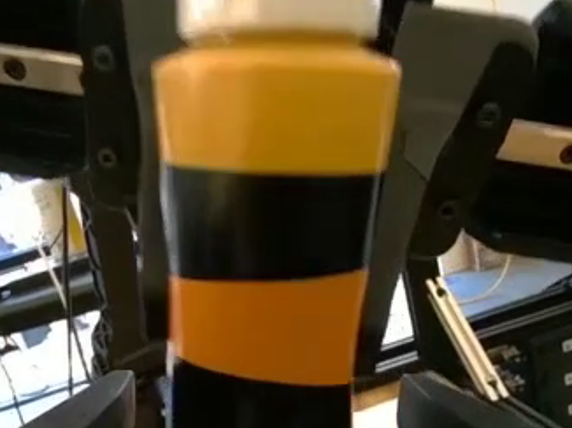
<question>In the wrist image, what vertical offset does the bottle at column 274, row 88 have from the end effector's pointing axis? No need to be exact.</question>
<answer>6 cm up.</answer>
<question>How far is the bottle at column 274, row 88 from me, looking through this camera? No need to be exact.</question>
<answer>7 cm.</answer>
